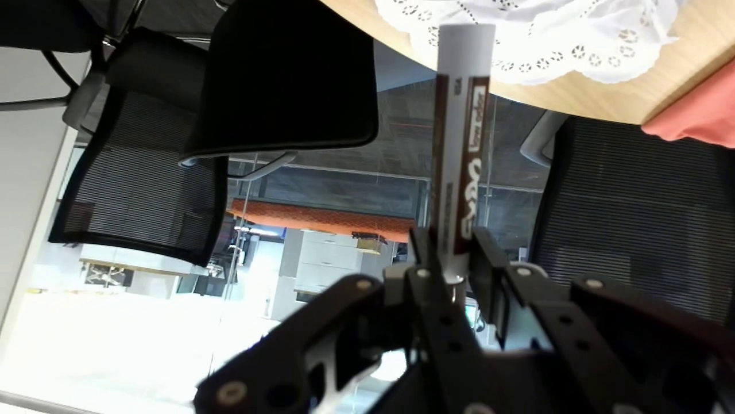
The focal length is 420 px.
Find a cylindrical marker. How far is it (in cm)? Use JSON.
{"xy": [465, 41], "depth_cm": 12.9}
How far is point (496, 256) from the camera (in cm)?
14.0
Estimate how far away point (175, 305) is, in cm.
477.6
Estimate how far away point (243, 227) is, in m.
4.954
